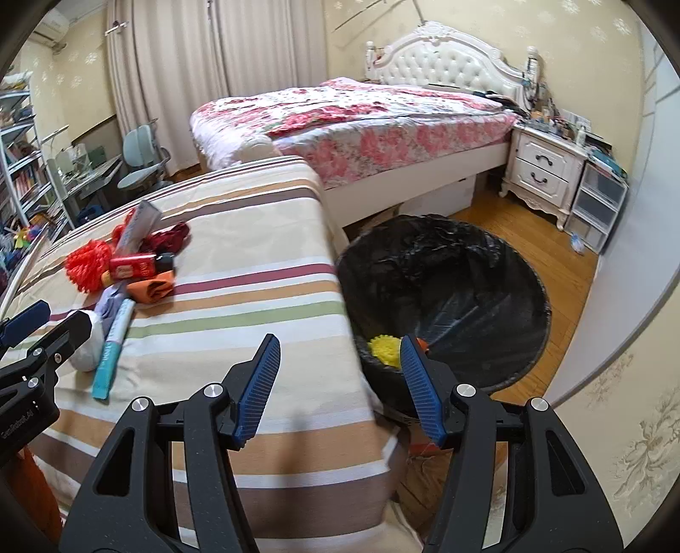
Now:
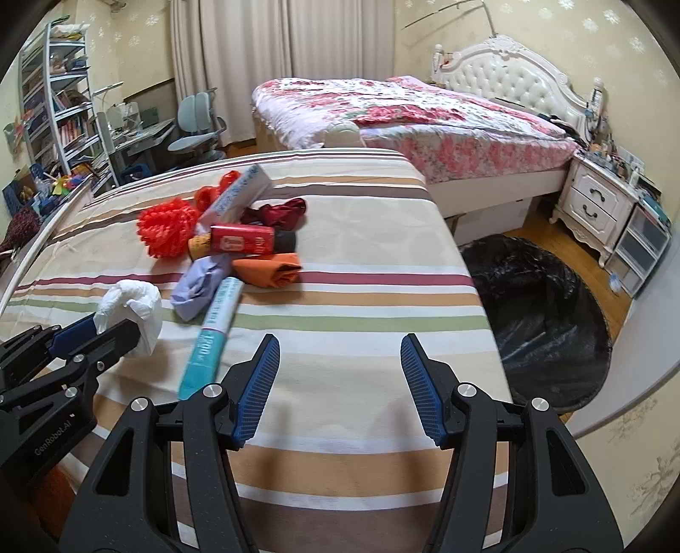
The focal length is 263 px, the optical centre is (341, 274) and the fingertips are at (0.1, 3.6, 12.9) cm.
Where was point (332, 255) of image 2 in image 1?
[203, 267]
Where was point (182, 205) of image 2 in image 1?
[95, 246]
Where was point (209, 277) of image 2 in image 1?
[111, 301]
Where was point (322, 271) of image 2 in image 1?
[191, 282]
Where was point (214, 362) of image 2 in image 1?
[111, 365]
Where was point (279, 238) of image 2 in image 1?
[159, 260]
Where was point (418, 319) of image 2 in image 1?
[262, 313]
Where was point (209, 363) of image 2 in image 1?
[107, 366]
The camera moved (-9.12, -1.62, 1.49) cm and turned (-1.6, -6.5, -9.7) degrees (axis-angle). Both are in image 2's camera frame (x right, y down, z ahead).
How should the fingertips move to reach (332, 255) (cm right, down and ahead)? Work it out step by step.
Same point in image 1: (203, 267)
Lens distortion: too large to triangulate
Depth ≈ 21.4 cm
Right of the camera = (x - centre x) · depth / focal length = (332 - 341) · 21.4 / 263 = -0.7 cm
Down from the camera = (y - centre y) · depth / focal length = (255 - 274) · 21.4 / 263 = -1.5 cm
From the fingertips = (right, down, depth) - fingertips = (-0.7, -1.5, 21.4) - (0.1, 3.6, 12.9) = (-0.8, -5.1, 8.5) cm
Between the fingers? no
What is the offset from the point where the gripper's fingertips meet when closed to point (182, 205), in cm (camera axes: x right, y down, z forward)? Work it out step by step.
Same point in image 1: (95, 246)
Lens distortion: too large to triangulate
Depth ≈ 20.1 cm
Right of the camera ≈ -14.5 cm
Down from the camera ≈ -6.3 cm
From the fingertips = (right, down, depth) - fingertips = (-14.5, -6.3, 20.1) - (0.1, 3.6, 12.9) = (-14.6, -9.9, 7.2) cm
Between the fingers? no
